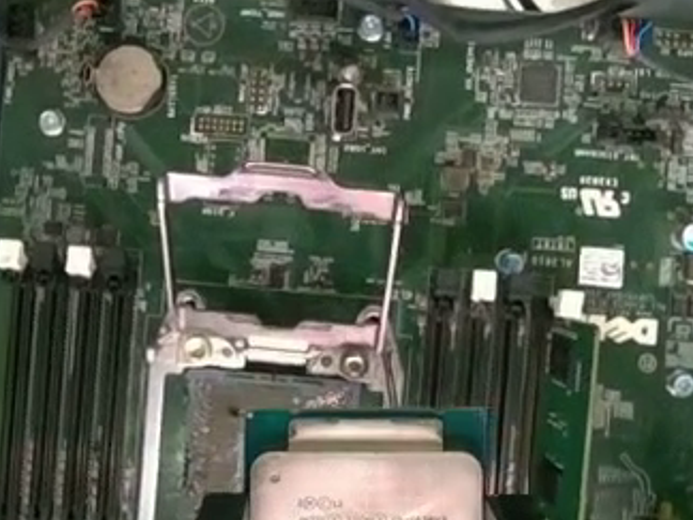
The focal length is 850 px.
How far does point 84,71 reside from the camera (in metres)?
0.245

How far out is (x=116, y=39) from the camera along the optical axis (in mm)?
251

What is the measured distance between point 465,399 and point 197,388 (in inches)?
3.09

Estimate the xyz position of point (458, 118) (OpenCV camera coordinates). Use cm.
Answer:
(3.4, -4.2, 25.4)

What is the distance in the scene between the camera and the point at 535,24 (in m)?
0.243

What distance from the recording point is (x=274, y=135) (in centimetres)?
25.4

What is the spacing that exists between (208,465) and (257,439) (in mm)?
99

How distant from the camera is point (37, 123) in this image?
0.829ft

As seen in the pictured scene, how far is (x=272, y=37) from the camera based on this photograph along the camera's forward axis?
25.2cm

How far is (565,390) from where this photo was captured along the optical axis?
0.775 feet

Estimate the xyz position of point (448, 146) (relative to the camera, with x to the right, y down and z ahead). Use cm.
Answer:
(3.0, -3.4, 25.4)

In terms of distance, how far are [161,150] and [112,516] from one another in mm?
110

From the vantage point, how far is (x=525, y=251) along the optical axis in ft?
0.840

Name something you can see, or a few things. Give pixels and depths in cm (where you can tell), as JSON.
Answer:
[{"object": "round coin battery", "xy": [127, 78], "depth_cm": 24.6}, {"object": "socket", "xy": [214, 431], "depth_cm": 25.4}, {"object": "green board", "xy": [602, 146], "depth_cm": 25.4}, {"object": "cpu cover", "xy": [283, 189]}]

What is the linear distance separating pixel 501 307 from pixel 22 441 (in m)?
0.148
